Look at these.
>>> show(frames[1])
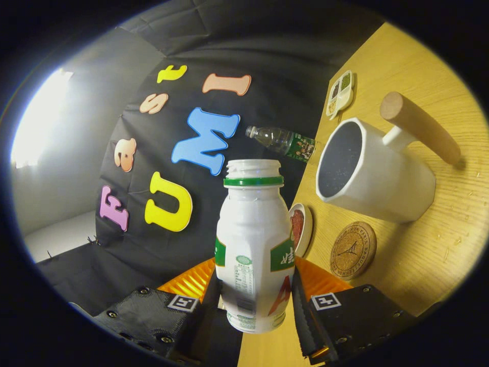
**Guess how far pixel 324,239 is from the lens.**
24.6 cm

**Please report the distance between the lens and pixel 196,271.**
10.3 cm

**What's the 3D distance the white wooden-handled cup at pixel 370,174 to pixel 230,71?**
101.8 cm

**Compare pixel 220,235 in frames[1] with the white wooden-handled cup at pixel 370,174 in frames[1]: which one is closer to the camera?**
the white wooden-handled cup at pixel 370,174 in frames[1]

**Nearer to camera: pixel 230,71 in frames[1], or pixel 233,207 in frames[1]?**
pixel 233,207 in frames[1]

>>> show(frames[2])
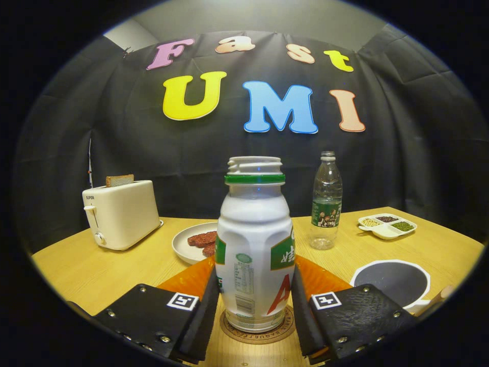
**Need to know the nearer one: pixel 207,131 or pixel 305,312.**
pixel 305,312

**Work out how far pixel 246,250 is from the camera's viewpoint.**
8.9 cm

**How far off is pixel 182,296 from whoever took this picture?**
6.4 cm

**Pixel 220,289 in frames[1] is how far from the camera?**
10.0 cm

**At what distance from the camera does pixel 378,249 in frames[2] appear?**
23.0 cm

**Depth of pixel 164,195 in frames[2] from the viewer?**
66.4 cm

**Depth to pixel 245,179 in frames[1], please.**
9.6 cm

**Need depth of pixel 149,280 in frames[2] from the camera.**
18.3 cm

